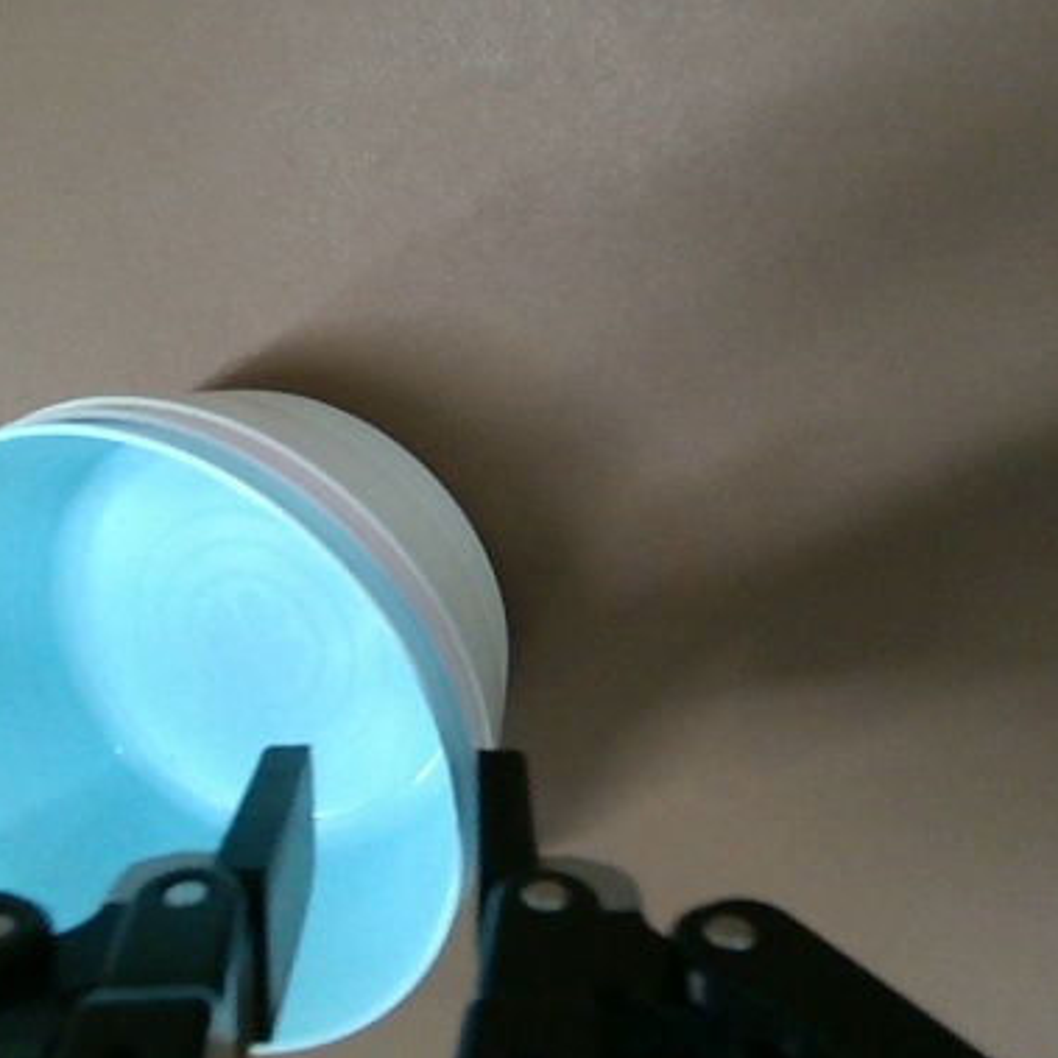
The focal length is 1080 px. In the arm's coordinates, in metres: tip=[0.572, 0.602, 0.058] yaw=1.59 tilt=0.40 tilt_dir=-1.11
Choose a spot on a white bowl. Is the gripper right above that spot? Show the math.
White bowl: at (386, 484)
Spot straight below the gripper: (515, 643)
Error right in the image ~ -0.014 m
Error up in the image ~ 0.041 m
Image right, in the arm's axes = (cos(yaw), sin(yaw)) = (cos(1.59), sin(1.59)) = (-0.019, 1.000)
Image up, in the arm's axes = (-sin(yaw), cos(yaw)) = (-1.000, -0.019)
Move = error right * image right + error up * image up = -0.014 * (-0.019, 1.000) + 0.041 * (-1.000, -0.019) = (-0.041, -0.015) m
Goal = tip + move = (0.572, 0.602) + (-0.041, -0.015) = (0.531, 0.587) m
Length of the move = sqrt((-0.041)**2 + (-0.015)**2) = 0.044 m
Lined up (within 0.02 m)? 0.044 >= 0.02, so no
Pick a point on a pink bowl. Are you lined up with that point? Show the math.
Pink bowl: at (442, 618)
Spot straight below the gripper: (515, 643)
Error right in the image ~ 0.004 m
Error up in the image ~ 0.028 m
Image right, in the arm's axes = (cos(yaw), sin(yaw)) = (cos(1.59), sin(1.59)) = (-0.019, 1.000)
Image up, in the arm's axes = (-sin(yaw), cos(yaw)) = (-1.000, -0.019)
Move = error right * image right + error up * image up = 0.004 * (-0.019, 1.000) + 0.028 * (-1.000, -0.019) = (-0.028, 0.003) m
Goal = tip + move = (0.572, 0.602) + (-0.028, 0.003) = (0.544, 0.605) m
Length of the move = sqrt((-0.028)**2 + 0.003**2) = 0.028 m
Lined up (within 0.02 m)? 0.028 >= 0.02, so no
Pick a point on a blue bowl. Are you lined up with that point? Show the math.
Blue bowl: at (127, 668)
Spot straight below the gripper: (515, 643)
Error right in the image ~ -0.077 m
Error up in the image ~ -0.009 m
Image right, in the arm's axes = (cos(yaw), sin(yaw)) = (cos(1.59), sin(1.59)) = (-0.019, 1.000)
Image up, in the arm's axes = (-sin(yaw), cos(yaw)) = (-1.000, -0.019)
Move = error right * image right + error up * image up = -0.077 * (-0.019, 1.000) + (-0.009) * (-1.000, -0.019) = (0.010, -0.077) m
Goal = tip + move = (0.572, 0.602) + (0.010, -0.077) = (0.582, 0.525) m
Length of the move = sqrt(0.010**2 + (-0.077)**2) = 0.078 m
Lined up (within 0.02 m)? 0.078 >= 0.02, so no
